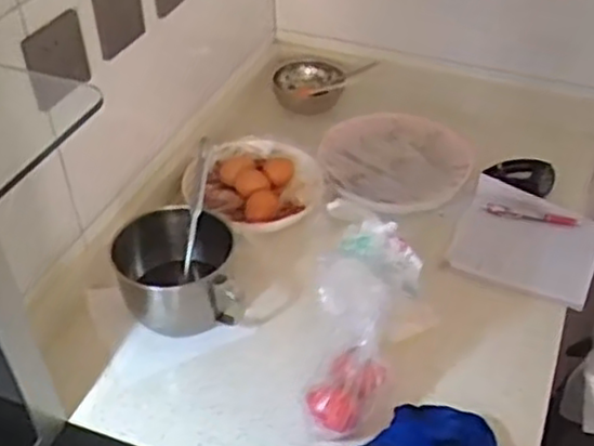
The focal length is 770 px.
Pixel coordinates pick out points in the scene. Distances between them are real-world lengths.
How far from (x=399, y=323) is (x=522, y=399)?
16.3 centimetres

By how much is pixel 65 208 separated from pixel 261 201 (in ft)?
0.865

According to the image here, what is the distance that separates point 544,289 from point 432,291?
0.158 m

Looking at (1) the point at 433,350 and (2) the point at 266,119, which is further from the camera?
(2) the point at 266,119

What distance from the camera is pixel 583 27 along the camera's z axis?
139.8cm

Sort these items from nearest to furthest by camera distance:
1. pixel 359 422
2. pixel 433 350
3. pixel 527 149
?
pixel 359 422 → pixel 433 350 → pixel 527 149

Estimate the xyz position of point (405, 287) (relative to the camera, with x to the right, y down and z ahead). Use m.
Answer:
(0.123, 0.073, 0.864)

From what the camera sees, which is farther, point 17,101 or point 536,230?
point 536,230

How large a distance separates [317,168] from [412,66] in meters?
0.281

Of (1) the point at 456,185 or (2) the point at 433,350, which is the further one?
(1) the point at 456,185

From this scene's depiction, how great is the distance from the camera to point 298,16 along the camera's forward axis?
139.0cm

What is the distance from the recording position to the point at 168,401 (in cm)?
87.8

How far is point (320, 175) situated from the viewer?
112.6 centimetres

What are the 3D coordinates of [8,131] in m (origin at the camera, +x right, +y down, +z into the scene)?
(-0.314, -0.100, 0.857)

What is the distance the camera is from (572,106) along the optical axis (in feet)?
4.133

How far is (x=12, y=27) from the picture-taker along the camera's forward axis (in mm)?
778

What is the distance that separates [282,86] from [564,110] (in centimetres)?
47.3

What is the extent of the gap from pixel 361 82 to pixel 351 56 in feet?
0.242

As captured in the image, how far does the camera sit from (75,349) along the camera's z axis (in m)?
0.952

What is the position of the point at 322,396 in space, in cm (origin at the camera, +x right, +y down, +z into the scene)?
(2.7, 18.1, 79.6)

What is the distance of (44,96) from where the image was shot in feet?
2.773

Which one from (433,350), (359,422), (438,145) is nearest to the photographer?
(359,422)

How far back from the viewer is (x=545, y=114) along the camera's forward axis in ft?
4.142
